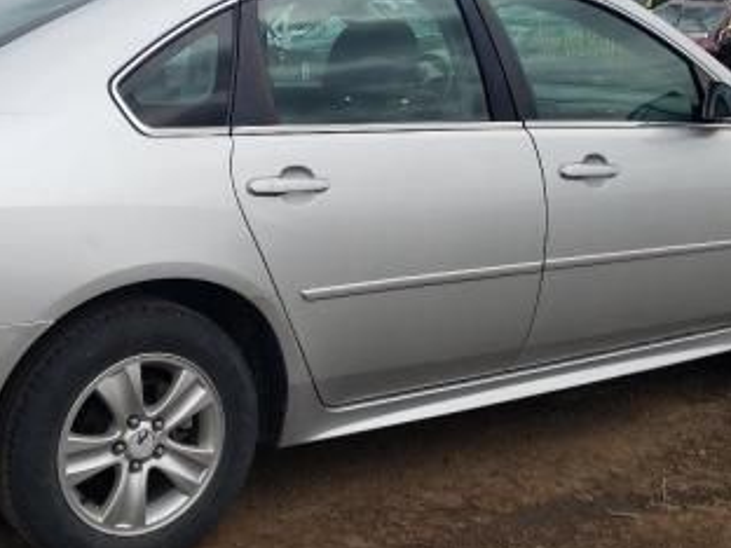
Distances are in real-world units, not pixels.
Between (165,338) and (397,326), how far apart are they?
0.71m

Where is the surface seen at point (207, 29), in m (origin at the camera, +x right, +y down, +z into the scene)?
(-0.39, -0.60, 3.15)

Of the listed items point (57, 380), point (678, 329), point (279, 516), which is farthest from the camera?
point (678, 329)

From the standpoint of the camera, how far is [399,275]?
11.0ft

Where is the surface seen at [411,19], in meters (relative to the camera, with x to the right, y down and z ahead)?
(0.12, -0.71, 3.61)

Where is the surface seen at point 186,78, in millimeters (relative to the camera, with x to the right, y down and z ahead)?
(-432, -472, 3075)

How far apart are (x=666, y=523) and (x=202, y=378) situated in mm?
1396

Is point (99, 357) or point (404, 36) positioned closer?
point (99, 357)

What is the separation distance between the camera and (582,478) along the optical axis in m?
3.90

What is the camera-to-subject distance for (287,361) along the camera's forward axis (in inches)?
128

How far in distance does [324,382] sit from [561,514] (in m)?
0.81

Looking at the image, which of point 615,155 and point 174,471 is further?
point 615,155

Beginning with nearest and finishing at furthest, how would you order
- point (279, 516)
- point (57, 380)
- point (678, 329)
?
point (57, 380)
point (279, 516)
point (678, 329)

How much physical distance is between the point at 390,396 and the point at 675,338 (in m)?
1.22

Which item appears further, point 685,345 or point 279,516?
point 685,345

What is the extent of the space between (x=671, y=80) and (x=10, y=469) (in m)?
2.49

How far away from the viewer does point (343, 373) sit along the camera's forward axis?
3.38 metres

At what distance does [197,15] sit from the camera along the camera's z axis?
10.3 ft

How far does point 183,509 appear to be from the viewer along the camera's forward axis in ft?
10.3

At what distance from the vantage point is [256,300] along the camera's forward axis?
10.2ft

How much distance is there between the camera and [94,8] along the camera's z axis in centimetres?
308

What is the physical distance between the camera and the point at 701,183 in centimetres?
415

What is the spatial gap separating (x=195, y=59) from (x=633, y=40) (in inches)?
64.9
